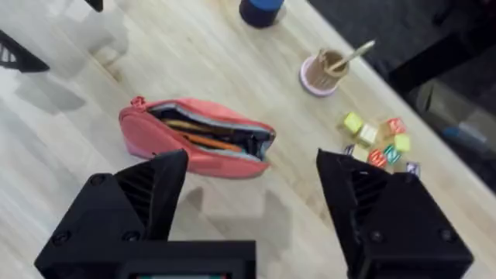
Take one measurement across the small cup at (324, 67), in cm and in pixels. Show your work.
True size: about 8.3 cm
Endpoints: (309, 90), (336, 51)
Apparent size = sqrt((336 - 309)^2 + (90 - 51)^2) = 47 px
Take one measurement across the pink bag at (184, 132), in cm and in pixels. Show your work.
True size: about 21.4 cm
Endpoints: (119, 116), (264, 152)
Apparent size = sqrt((264 - 119)^2 + (152 - 116)^2) = 149 px
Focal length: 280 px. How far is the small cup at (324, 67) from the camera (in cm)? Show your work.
Distance = focal length * true size / apparent size = 280 * 8.3 / 47 = 49.4 cm
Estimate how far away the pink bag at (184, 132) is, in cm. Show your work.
Distance = focal length * true size / apparent size = 280 * 21.4 / 149 = 40.2 cm
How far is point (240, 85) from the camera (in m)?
0.51
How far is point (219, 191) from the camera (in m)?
0.46
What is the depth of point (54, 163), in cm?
41.3
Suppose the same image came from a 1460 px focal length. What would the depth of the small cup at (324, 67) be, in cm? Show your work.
Distance = focal length * true size / apparent size = 1460 * 8.3 / 47 = 257.8 cm
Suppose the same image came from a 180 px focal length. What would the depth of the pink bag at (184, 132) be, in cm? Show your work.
Distance = focal length * true size / apparent size = 180 * 21.4 / 149 = 25.9 cm
